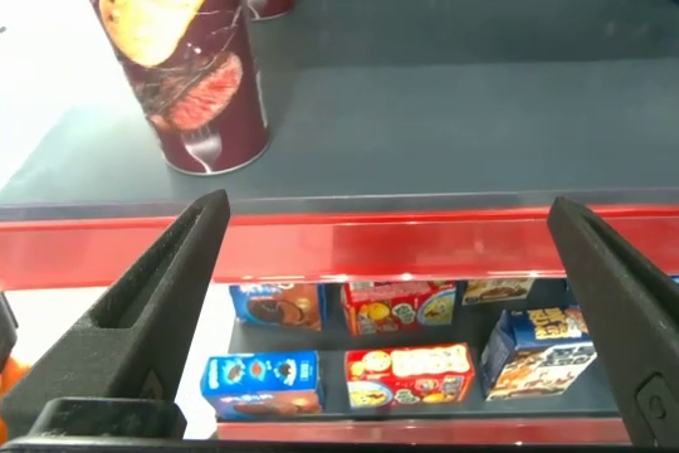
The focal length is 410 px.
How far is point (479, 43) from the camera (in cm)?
32.3
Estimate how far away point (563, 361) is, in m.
0.465
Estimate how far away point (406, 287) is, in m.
0.543
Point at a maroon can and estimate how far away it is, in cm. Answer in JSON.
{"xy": [177, 38], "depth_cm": 18.2}
